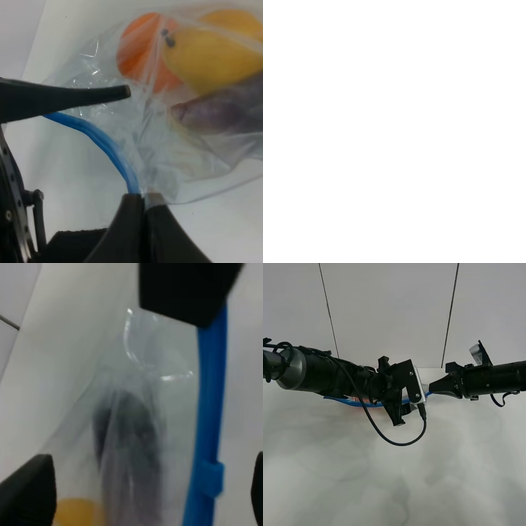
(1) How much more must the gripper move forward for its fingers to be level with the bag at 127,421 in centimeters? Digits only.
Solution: 11.4
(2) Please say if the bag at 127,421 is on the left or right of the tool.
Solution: left
